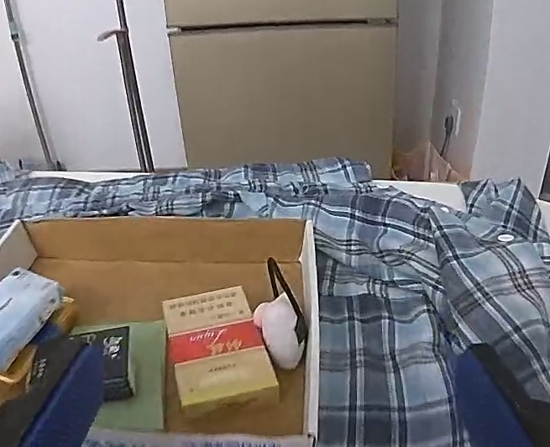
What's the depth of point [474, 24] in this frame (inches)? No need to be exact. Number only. 49
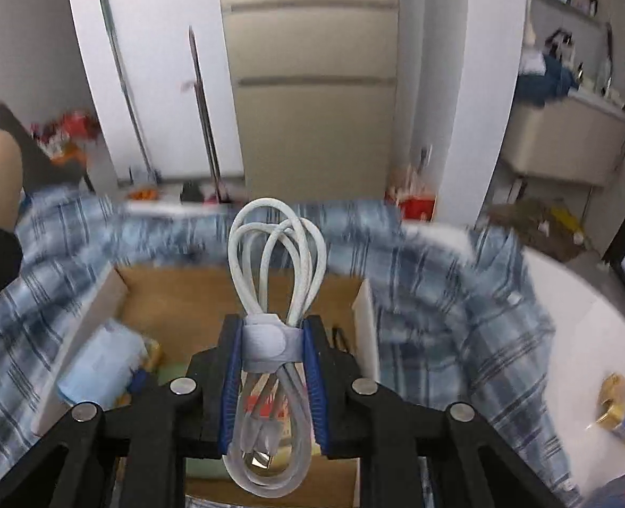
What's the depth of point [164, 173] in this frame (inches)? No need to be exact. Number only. 67
